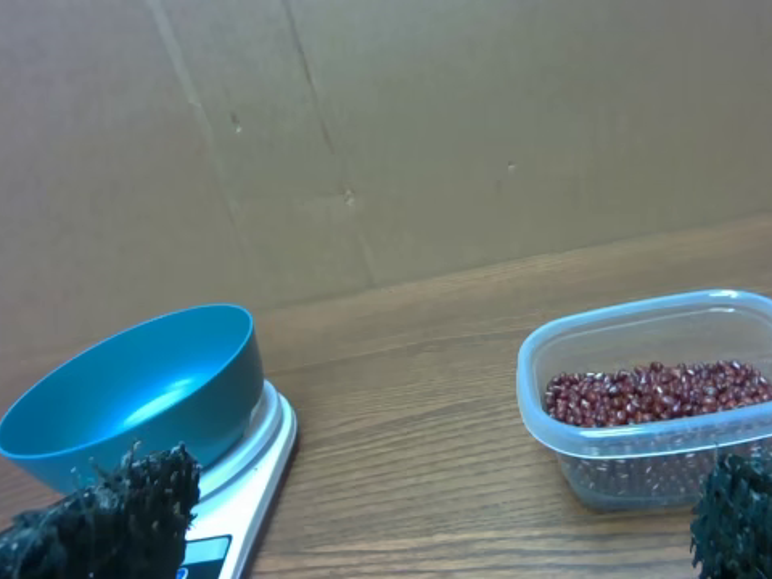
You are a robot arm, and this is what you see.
Q: Quick one: fingertip distance to the scale @ (242, 480) in centimeters? Digits only.
A: 30.9
